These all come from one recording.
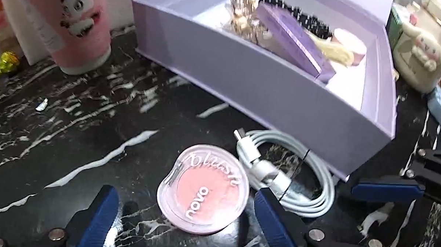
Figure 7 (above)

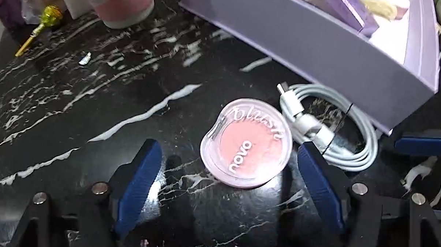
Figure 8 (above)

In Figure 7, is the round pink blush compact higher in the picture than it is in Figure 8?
no
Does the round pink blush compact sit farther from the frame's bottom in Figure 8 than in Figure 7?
yes
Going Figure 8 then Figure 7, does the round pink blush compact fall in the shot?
yes
